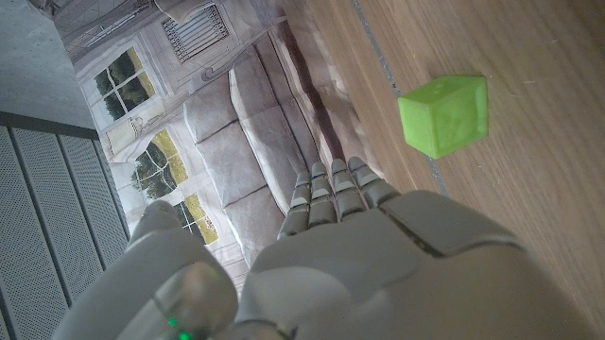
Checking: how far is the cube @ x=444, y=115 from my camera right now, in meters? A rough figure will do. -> About 0.20 meters from the camera.
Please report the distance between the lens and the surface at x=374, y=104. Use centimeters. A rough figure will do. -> About 45 centimeters.
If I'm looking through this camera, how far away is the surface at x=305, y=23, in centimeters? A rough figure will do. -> 63 centimeters.
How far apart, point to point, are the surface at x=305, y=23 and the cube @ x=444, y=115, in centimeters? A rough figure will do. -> About 58 centimeters apart.
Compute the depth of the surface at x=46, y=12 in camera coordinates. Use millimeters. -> Its depth is about 751 millimeters.
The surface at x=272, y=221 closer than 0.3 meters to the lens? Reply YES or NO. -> NO.
